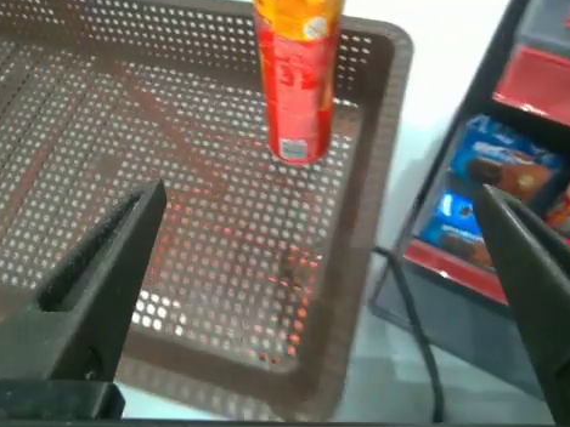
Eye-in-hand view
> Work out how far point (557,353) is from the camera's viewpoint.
About 89 mm from the camera.
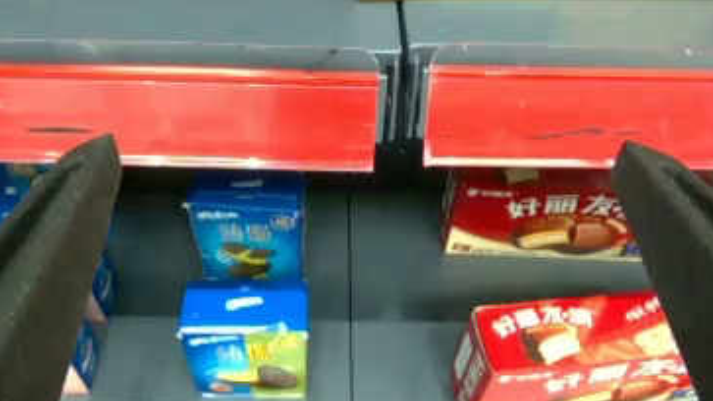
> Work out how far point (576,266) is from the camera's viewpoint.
About 676 mm from the camera.
